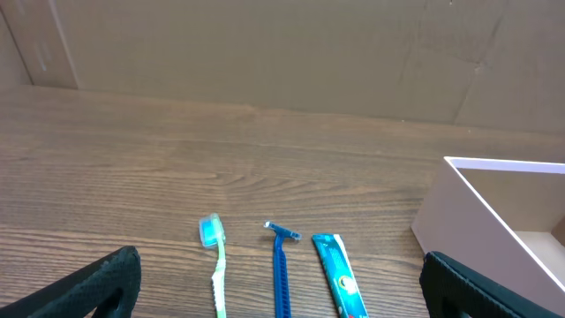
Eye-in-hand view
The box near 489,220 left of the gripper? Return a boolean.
False
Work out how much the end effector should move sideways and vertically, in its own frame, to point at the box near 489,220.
Right 17.1 cm / down 7.6 cm.
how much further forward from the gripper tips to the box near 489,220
11.9 cm.
